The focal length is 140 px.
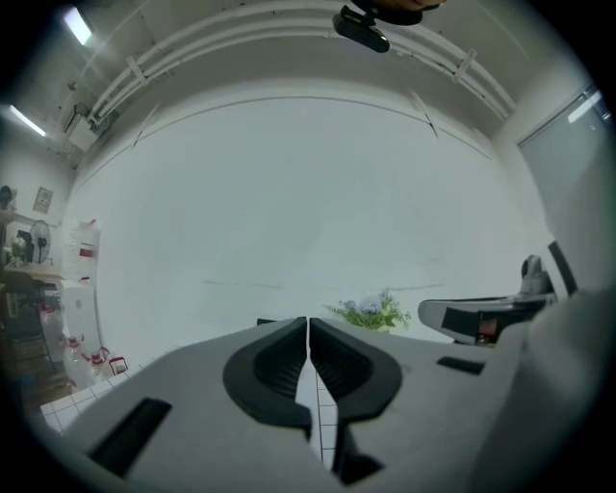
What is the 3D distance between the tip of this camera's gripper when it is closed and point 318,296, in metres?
0.42

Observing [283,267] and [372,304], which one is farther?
[283,267]

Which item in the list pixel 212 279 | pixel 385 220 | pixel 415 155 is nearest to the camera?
pixel 212 279

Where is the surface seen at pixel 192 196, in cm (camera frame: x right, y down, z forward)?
(-55.3, -23.9, 57.3)

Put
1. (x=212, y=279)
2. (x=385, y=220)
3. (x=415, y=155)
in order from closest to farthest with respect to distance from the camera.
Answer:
(x=212, y=279) < (x=385, y=220) < (x=415, y=155)

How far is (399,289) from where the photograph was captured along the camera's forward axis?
1.710ft

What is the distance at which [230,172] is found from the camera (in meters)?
0.59

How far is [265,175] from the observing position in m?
0.59

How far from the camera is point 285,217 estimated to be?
563 mm

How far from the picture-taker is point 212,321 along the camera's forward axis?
1.581 feet

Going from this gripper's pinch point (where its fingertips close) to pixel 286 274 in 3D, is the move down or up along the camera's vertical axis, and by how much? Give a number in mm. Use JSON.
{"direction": "down", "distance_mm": 52}

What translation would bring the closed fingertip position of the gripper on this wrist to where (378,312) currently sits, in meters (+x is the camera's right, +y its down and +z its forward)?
(0.201, 0.143, 0.274)

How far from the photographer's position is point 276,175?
59.4 centimetres

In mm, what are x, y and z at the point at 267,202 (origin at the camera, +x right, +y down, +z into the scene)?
(-168, -180, 571)

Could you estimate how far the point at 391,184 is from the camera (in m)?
0.60

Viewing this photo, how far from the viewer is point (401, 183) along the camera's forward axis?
605 mm

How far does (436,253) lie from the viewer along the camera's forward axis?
0.55 meters

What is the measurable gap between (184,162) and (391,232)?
113.8 cm

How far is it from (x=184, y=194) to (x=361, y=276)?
0.90 m

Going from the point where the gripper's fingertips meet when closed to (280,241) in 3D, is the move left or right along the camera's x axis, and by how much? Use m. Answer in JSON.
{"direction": "left", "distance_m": 0.112}

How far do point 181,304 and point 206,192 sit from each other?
522mm

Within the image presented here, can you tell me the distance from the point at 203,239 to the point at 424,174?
114.6 centimetres

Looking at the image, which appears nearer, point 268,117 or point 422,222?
point 422,222

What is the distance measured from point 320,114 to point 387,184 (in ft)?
1.88

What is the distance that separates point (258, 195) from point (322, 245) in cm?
33.8

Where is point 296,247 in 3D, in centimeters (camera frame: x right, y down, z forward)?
(-4.2, 0.6, 54.3)
